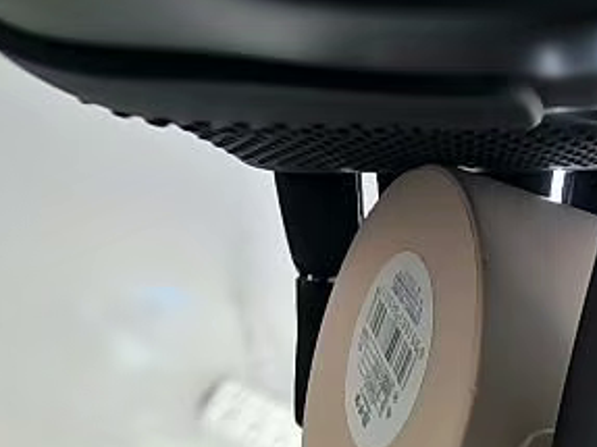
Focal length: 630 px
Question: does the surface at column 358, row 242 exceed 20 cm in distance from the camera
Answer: No

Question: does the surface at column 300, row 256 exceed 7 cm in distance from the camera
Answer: Yes

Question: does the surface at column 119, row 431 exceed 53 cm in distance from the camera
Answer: Yes

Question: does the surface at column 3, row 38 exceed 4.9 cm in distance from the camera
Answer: Yes

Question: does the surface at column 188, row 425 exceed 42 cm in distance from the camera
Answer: Yes

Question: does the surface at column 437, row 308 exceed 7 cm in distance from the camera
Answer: Yes

